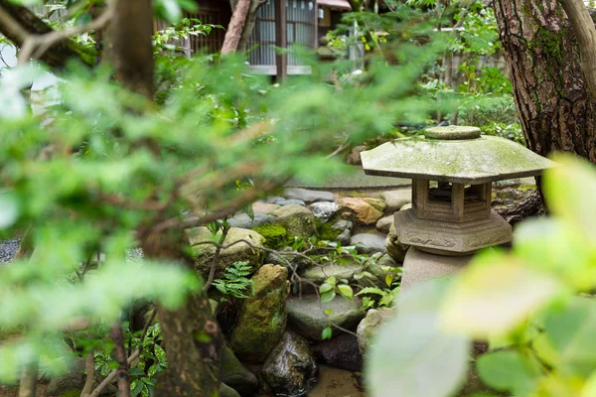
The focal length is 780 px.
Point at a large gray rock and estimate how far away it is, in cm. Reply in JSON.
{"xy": [261, 315], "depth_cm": 271.2}
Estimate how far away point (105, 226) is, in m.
1.14
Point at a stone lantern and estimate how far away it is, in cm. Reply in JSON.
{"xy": [450, 194], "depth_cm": 244.9}
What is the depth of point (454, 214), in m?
2.35
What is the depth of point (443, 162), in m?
2.20
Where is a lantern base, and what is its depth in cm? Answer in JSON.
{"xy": [451, 233], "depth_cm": 233.7}
